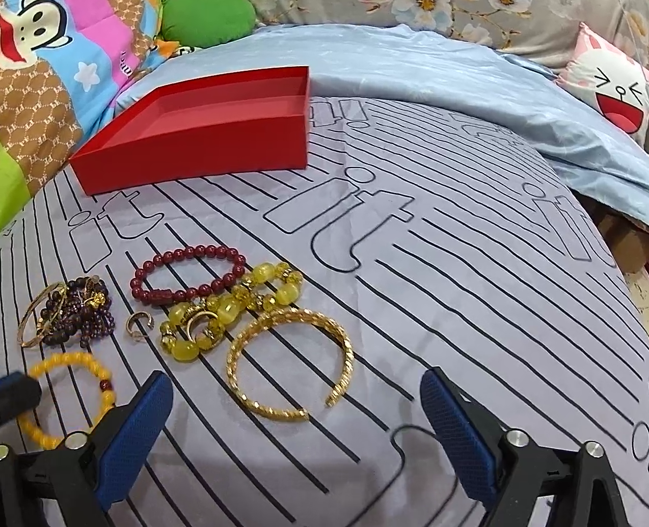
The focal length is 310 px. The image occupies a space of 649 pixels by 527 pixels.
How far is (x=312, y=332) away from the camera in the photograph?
15.6 cm

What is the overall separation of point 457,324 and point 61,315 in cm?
23.8

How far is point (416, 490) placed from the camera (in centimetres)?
10.1

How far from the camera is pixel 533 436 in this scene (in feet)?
0.362

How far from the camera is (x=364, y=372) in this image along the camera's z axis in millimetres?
140

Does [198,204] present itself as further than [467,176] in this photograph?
No

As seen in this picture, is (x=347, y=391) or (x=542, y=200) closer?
(x=347, y=391)

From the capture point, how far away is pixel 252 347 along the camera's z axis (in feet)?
0.491

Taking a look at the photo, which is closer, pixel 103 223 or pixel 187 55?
pixel 103 223

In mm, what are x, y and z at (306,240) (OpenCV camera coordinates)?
(-11, -15, 201)

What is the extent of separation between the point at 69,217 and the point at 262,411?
0.279 meters

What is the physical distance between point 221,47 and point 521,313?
3.166 ft

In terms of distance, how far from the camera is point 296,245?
0.650 ft

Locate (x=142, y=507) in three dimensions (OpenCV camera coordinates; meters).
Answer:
(-0.077, 0.105, 0.089)

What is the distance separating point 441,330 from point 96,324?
0.197 metres

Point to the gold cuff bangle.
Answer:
[296, 315]

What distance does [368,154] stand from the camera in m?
0.285

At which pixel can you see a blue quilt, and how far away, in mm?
(449, 78), 447 mm

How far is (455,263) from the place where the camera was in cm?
18.6
